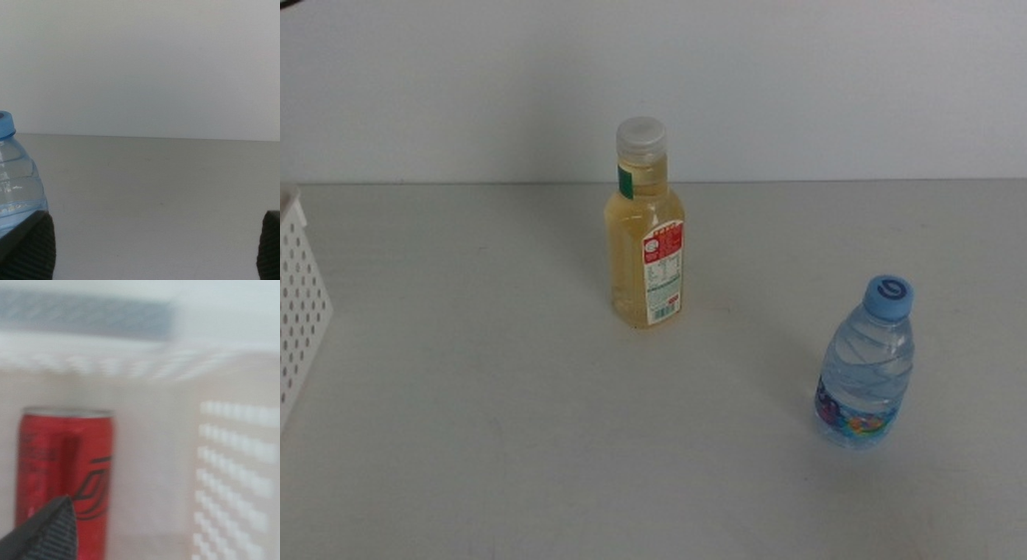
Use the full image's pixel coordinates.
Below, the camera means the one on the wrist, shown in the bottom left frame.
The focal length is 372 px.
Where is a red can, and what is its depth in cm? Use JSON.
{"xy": [66, 483], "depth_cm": 21.3}
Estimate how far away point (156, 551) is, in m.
0.259
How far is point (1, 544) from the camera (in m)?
0.087
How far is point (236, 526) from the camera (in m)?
0.224
